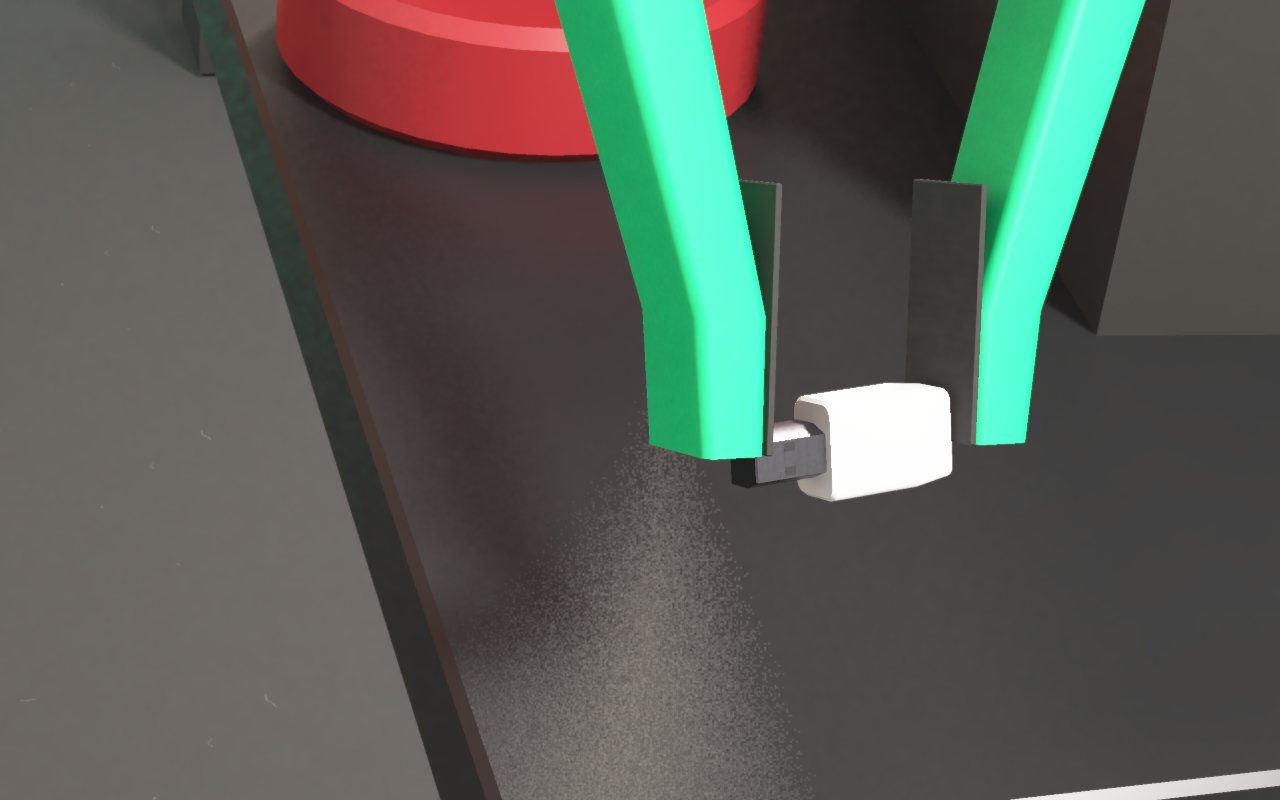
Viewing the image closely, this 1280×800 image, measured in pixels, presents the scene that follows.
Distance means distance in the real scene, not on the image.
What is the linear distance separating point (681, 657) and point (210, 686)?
3.572ft

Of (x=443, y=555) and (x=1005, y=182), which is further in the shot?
(x=443, y=555)

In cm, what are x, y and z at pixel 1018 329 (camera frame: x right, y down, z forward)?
(5.6, -1.0, 38.8)

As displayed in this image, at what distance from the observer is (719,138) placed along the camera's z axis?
0.359 m

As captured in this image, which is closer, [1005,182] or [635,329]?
[1005,182]

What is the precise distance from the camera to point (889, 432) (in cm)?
38.4

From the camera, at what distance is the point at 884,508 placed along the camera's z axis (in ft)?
1.711

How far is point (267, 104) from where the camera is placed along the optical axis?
0.644 metres

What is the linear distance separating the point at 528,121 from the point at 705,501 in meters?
0.140

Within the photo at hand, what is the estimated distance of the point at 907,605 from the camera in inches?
19.49

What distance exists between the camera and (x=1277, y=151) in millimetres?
570

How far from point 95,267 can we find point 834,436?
1594 mm

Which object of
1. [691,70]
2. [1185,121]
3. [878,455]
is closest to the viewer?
[691,70]

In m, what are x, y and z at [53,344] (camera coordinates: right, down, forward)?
(-0.404, -0.038, 1.819)

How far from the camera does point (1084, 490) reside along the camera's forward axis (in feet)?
1.753

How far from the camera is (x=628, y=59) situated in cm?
35.2

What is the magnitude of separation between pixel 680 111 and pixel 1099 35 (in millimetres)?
72
